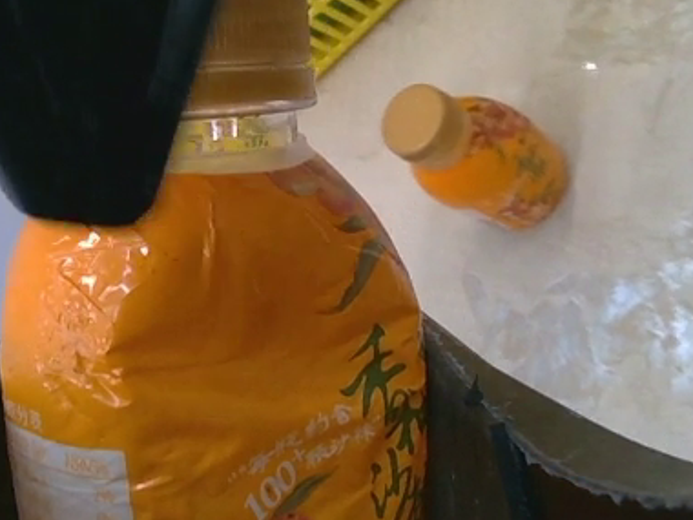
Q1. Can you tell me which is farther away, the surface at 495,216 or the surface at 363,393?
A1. The surface at 495,216, by depth.

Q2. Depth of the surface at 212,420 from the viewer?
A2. It's about 0.090 m away.

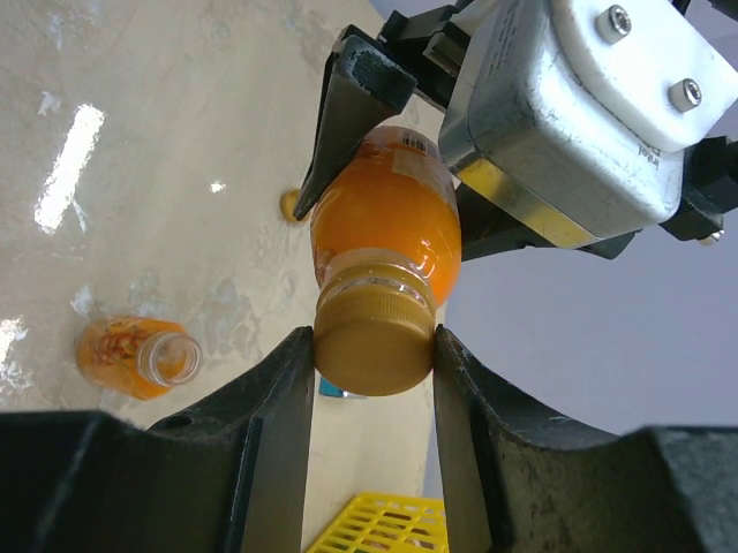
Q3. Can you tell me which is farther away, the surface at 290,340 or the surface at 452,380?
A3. The surface at 290,340, by depth.

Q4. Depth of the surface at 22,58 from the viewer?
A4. It's about 0.347 m away.

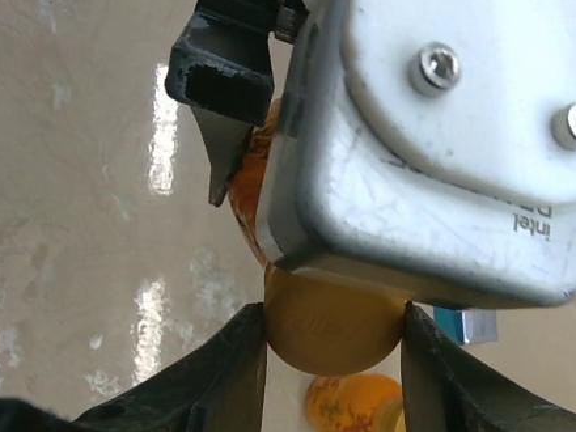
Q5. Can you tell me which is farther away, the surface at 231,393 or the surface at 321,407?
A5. The surface at 321,407, by depth.

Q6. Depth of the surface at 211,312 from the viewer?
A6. It's about 0.421 m away.

